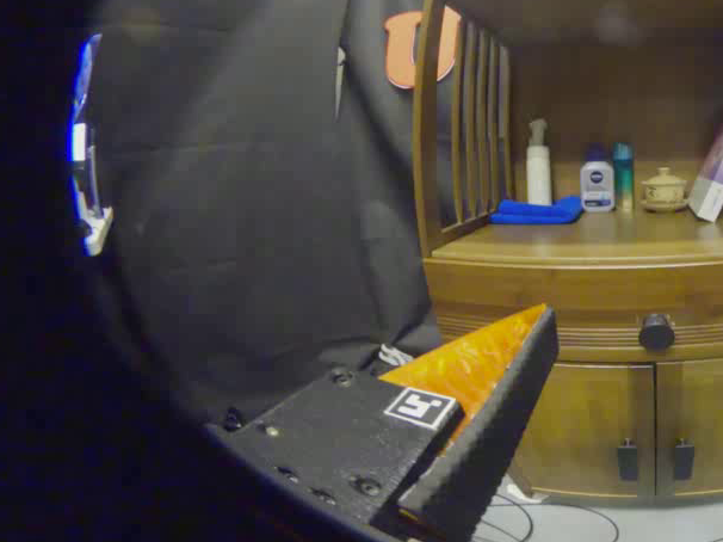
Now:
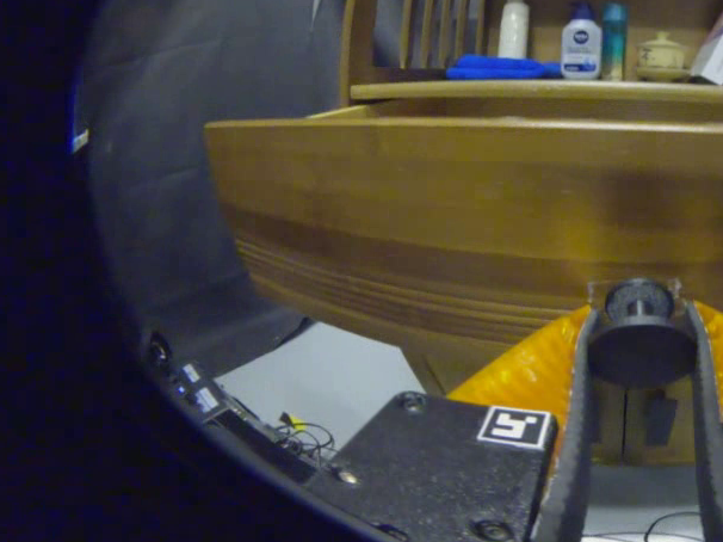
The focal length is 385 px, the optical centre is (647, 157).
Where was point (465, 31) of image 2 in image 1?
[498, 171]
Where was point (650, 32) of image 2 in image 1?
[653, 167]
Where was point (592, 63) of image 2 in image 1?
[607, 199]
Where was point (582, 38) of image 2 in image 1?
[597, 178]
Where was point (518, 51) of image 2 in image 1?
[545, 193]
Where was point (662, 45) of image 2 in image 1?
[665, 184]
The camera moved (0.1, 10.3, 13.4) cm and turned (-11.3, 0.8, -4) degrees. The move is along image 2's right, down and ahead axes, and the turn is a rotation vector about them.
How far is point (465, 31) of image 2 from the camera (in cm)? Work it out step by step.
In image 1: (498, 171)
Lens distortion: too large to triangulate
Depth by eye ≈ 50.4 cm
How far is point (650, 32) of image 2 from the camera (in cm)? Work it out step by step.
In image 1: (653, 167)
Lens distortion: too large to triangulate
Depth by eye ≈ 59.4 cm
